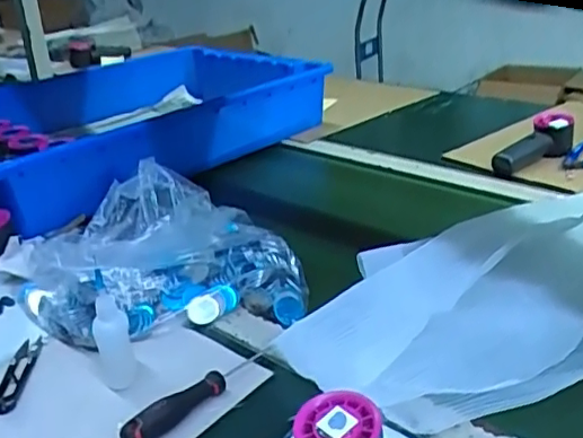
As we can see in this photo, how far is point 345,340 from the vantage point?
55.1 centimetres

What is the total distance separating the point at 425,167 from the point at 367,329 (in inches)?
18.18

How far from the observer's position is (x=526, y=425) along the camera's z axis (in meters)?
0.476

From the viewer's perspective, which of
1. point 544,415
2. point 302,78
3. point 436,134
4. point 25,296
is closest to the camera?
point 544,415

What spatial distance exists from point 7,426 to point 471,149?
0.749 meters

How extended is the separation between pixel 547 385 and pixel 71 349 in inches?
16.40

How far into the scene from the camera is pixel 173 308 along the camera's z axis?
0.645 m

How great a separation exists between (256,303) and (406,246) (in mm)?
160

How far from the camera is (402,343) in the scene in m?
0.524

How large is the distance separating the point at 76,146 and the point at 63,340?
0.293 metres

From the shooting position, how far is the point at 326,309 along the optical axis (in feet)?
1.907

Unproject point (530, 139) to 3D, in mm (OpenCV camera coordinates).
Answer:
(354, -118, 953)

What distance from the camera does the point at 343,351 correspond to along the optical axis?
539mm

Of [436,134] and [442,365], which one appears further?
[436,134]

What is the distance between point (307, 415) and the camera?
17.06 inches

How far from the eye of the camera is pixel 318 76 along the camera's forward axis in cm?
112.4

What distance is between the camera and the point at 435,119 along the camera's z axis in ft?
4.144

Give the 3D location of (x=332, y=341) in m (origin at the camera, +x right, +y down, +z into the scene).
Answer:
(0.035, 0.104, 0.549)

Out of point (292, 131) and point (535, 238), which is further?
point (292, 131)

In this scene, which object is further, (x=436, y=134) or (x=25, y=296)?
(x=436, y=134)

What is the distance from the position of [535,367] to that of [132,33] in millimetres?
1639

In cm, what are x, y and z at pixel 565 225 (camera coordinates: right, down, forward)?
(27.3, 0.6, 64.1)

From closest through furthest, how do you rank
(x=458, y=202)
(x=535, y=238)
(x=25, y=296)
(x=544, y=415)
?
(x=544, y=415) < (x=535, y=238) < (x=25, y=296) < (x=458, y=202)
